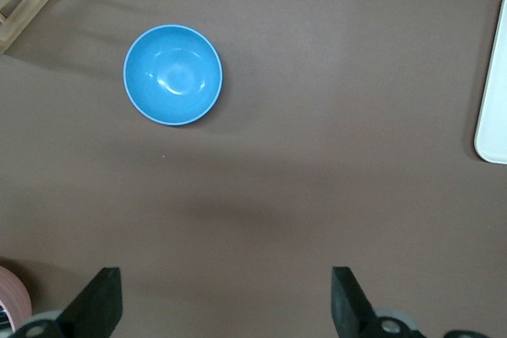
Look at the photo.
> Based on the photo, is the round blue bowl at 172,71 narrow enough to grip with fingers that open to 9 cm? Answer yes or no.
No.
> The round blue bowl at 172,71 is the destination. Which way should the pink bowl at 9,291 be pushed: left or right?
Right.
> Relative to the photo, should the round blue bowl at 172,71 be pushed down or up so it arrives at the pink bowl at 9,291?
Down.
